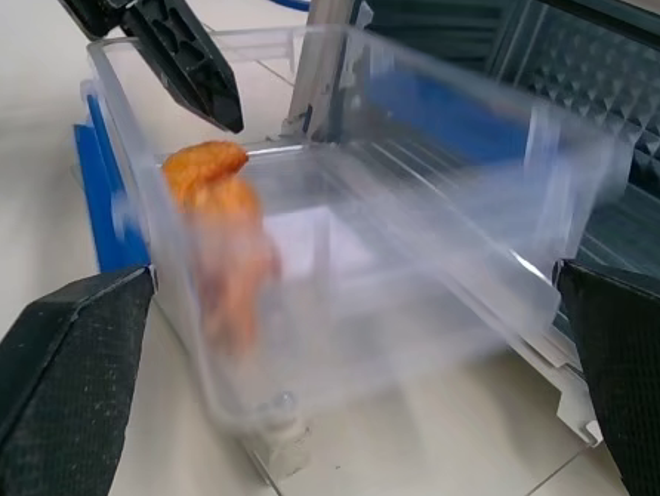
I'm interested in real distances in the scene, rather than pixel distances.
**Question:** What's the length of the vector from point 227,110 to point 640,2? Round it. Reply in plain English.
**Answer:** It's about 18 centimeters.

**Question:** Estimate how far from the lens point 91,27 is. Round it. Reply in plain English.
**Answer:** It's about 26 centimeters away.

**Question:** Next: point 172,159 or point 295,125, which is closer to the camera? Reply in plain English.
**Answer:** point 172,159

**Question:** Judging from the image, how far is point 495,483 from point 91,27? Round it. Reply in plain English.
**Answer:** My estimate is 26 centimeters.

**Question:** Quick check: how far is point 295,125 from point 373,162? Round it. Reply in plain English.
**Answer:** They're about 7 centimeters apart.

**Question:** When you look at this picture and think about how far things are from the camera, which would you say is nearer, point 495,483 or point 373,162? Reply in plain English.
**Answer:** That would be point 495,483.

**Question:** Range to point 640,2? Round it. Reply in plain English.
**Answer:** The camera is 22 centimeters from point 640,2.

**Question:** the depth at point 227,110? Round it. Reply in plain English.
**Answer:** Looks like 28 centimeters.

